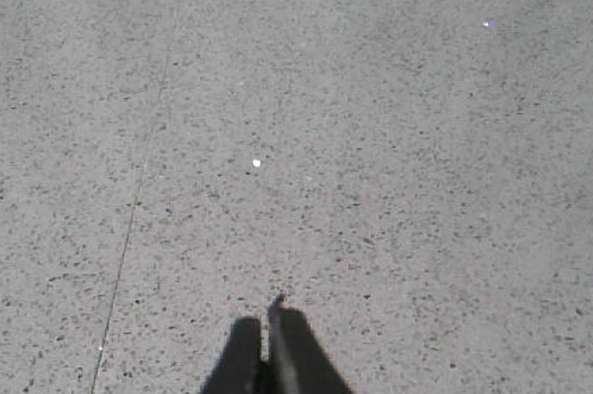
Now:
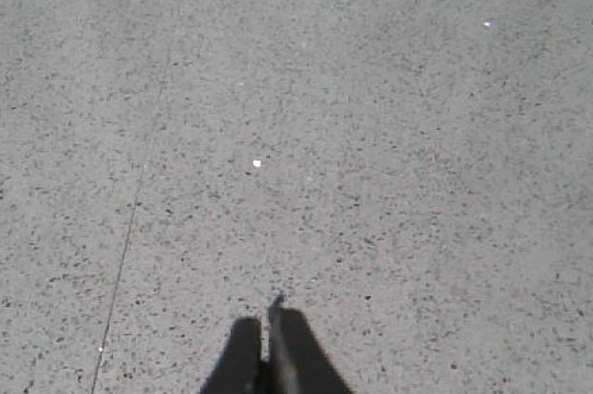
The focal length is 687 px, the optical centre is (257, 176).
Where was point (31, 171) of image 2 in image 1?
[31, 170]
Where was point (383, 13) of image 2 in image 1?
[383, 13]
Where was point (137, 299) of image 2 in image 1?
[137, 298]
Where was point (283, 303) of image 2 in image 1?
[282, 303]
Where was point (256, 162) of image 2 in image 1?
[256, 162]
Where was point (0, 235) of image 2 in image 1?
[0, 234]
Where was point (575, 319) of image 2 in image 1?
[573, 318]
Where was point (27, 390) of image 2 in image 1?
[27, 389]
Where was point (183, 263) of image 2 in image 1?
[183, 262]
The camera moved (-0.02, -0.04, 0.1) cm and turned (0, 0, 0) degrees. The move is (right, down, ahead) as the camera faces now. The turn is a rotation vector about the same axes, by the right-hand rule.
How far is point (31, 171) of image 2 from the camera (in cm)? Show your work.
In image 1: (31, 170)
Lens distortion: small
Corrected for the turn = (31, 170) rotated by (0, 0, 0) degrees = (31, 170)
Parallax in y = 170 - 171 = -1 px, too small to triangulate
Estimated depth: about 38.5 cm
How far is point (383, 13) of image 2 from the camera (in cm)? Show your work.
In image 1: (383, 13)
Lens distortion: small
Corrected for the turn = (383, 13) rotated by (0, 0, 0) degrees = (383, 13)
Parallax in x = 383 - 383 = 0 px, too small to triangulate
Estimated depth: about 48.8 cm
